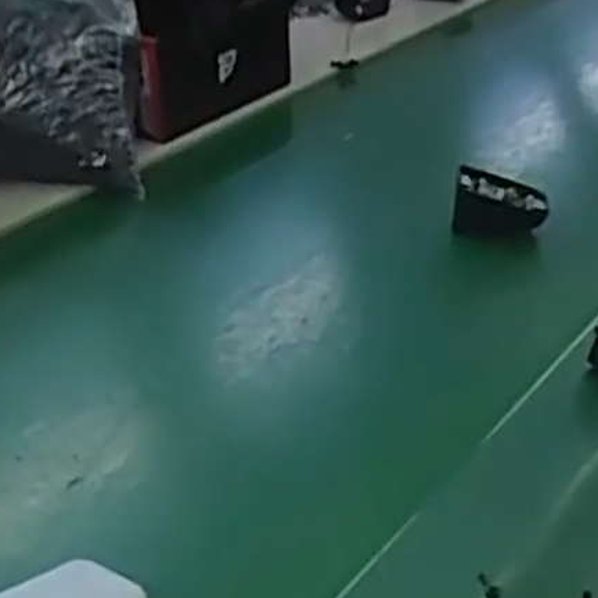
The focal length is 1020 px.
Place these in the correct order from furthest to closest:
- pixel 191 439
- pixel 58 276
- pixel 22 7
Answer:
pixel 191 439, pixel 58 276, pixel 22 7

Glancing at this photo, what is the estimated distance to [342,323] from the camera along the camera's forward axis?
3.354ft

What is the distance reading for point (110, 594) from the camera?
41.0 cm

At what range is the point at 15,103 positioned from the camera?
2.427 feet

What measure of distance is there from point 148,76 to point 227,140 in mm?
81

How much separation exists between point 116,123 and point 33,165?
0.07m

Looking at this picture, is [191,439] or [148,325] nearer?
[148,325]

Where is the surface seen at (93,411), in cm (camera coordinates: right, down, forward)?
(-18.4, 10.1, 90.5)

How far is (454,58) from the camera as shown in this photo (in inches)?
41.52

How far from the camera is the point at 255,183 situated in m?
0.88

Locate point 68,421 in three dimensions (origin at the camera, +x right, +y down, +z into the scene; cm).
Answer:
(-20.2, 10.7, 88.7)

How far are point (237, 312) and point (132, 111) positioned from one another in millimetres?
234

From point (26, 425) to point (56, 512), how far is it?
0.301 feet

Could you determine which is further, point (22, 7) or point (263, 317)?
point (263, 317)

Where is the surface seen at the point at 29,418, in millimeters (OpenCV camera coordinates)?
(-228, 101, 858)

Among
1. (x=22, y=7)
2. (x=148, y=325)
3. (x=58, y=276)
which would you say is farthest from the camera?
(x=148, y=325)

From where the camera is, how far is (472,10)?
1.09m

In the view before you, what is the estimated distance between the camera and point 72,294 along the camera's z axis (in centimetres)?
82.6

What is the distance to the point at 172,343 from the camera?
36.62 inches

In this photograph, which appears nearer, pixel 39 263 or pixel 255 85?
pixel 39 263

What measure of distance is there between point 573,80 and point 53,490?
27.78 inches

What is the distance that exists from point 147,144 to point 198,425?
0.30m

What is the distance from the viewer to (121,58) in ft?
2.52
